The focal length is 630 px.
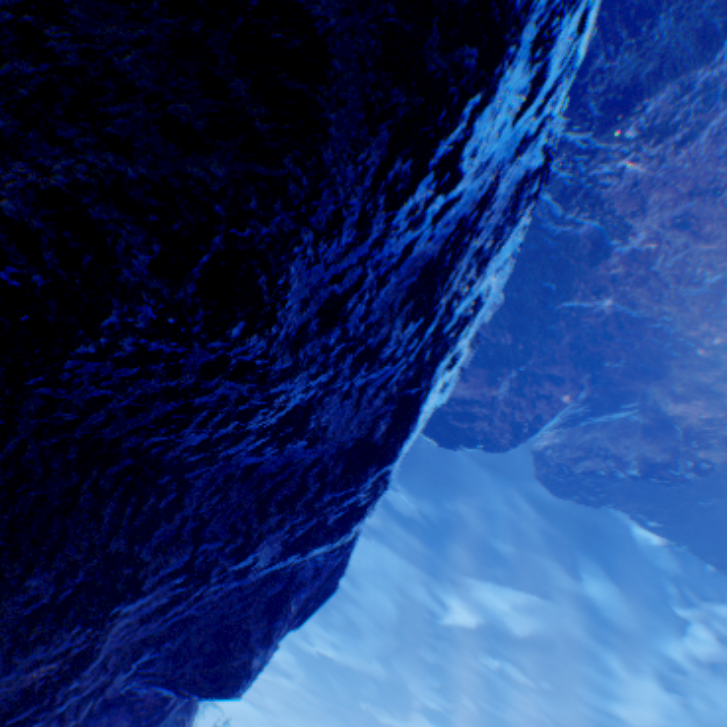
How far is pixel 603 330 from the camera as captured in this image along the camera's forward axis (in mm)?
7579

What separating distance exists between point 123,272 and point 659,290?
6.49 metres

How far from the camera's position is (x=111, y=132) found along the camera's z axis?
1.26m

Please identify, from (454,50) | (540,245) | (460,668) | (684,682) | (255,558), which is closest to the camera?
(454,50)

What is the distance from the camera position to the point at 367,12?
141cm

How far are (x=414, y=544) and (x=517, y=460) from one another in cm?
451

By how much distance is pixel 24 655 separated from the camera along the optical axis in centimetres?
192

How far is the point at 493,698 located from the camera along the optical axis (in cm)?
1992

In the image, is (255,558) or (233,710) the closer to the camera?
(255,558)

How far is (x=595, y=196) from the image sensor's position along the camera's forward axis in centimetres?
603

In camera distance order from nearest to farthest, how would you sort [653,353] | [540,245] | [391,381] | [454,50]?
1. [454,50]
2. [391,381]
3. [540,245]
4. [653,353]

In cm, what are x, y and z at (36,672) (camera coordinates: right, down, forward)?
(-121, 115, 206)

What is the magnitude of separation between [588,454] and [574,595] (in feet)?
22.5

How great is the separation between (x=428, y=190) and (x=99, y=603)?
175cm

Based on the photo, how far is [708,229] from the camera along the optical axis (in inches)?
250

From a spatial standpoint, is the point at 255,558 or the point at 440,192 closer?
the point at 440,192

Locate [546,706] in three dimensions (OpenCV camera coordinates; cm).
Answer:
(553, 1047, 1884)

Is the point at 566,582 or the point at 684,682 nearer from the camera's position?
the point at 566,582

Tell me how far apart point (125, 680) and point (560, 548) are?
12.0 metres

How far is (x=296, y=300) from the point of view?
5.36 ft

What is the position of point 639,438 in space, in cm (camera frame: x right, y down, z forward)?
(339, 101, 846)

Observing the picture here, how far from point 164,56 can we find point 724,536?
36.1 ft

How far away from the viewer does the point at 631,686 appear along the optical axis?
16.2 meters
